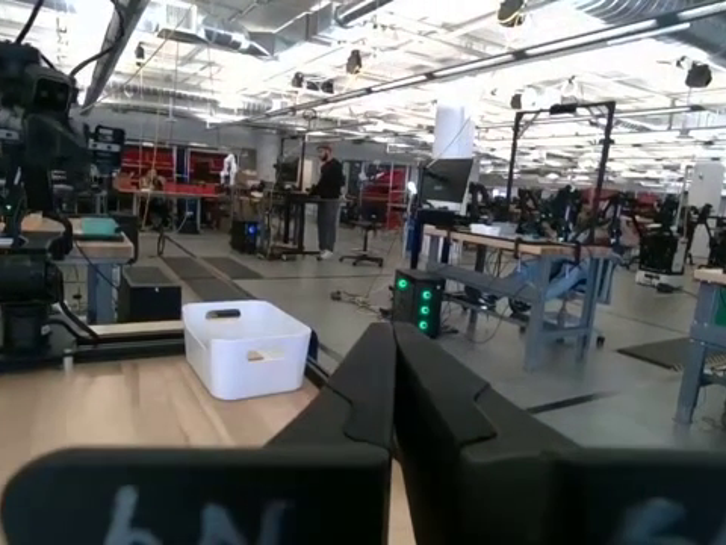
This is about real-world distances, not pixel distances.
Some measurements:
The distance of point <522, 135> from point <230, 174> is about 328 cm.
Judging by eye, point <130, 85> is 529 cm from the camera.
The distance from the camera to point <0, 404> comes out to 54 cm.
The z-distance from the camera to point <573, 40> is 469 cm.
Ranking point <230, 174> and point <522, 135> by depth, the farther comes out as point <230, 174>.
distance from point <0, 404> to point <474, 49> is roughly 566 cm
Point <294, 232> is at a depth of 611 cm.
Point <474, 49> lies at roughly 531 cm from the camera.
